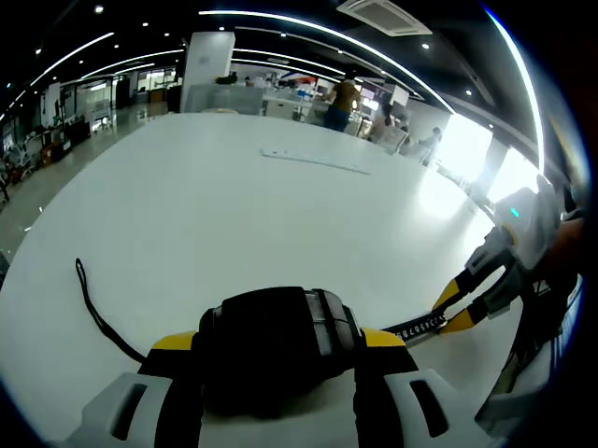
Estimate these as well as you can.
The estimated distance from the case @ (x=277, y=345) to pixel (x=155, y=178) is 0.33 m.
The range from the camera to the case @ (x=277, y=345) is 0.06 m.
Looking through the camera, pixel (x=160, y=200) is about 0.23 m away.
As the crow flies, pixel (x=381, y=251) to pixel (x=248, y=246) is 0.18 m.
